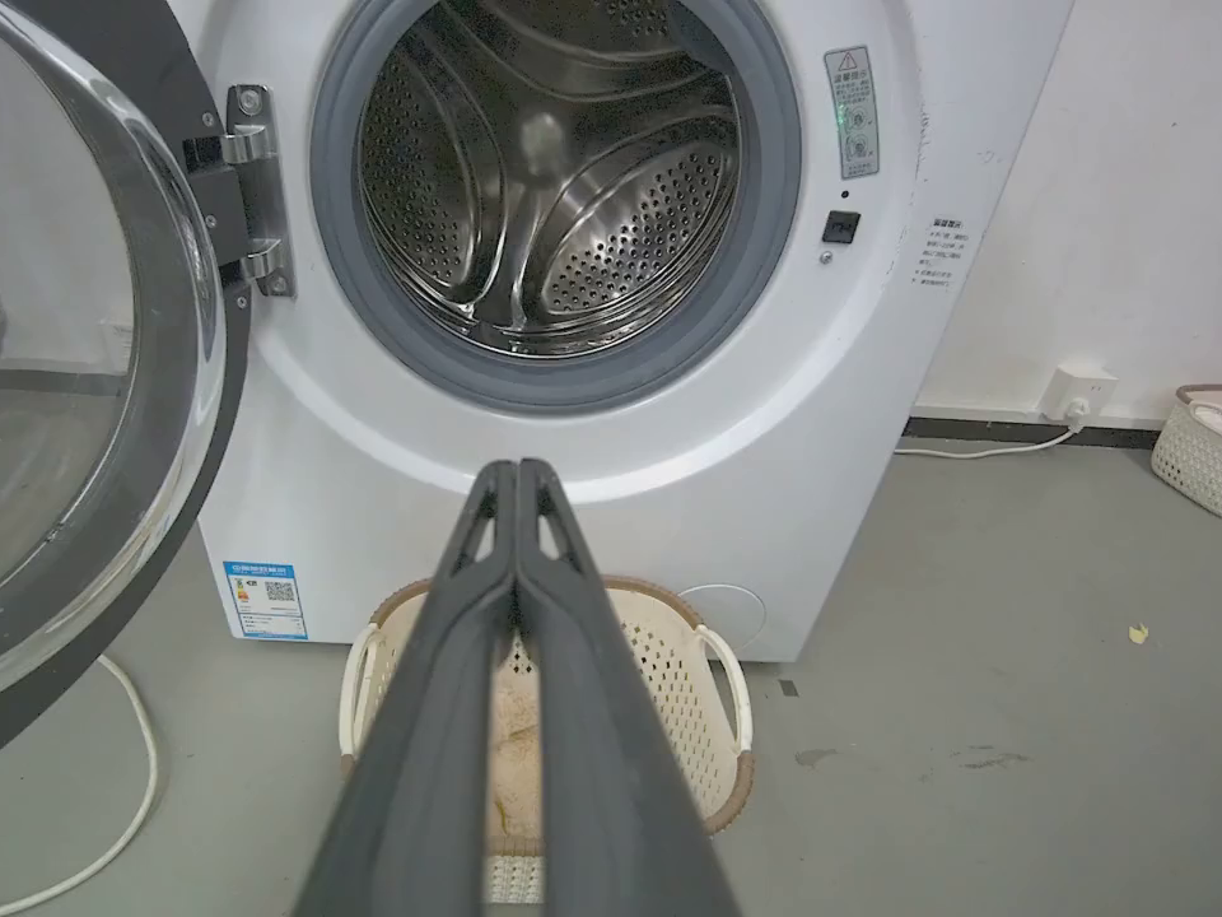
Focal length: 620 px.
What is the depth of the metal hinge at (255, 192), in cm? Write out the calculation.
True size: about 14.1 cm
Edges: (241, 84), (269, 295)
Apparent size = sqrt((269 - 241)^2 + (295 - 84)^2) = 213 px
Distance = focal length * true size / apparent size = 620 * 14.1 / 213 = 41.0 cm
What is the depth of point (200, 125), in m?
0.360
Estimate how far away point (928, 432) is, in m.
1.138
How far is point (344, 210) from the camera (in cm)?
44.0
